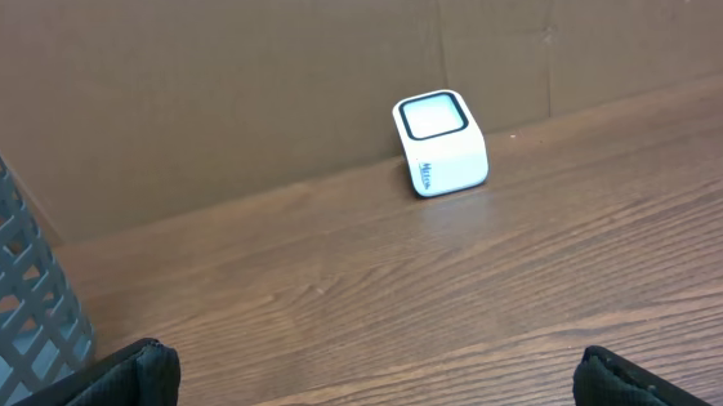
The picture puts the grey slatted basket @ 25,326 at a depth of 278 mm.
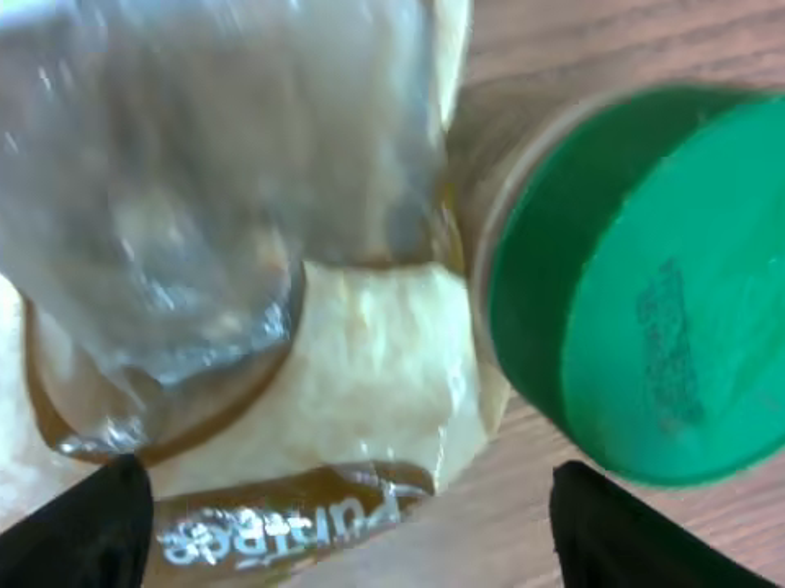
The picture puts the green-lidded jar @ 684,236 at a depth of 73 mm.
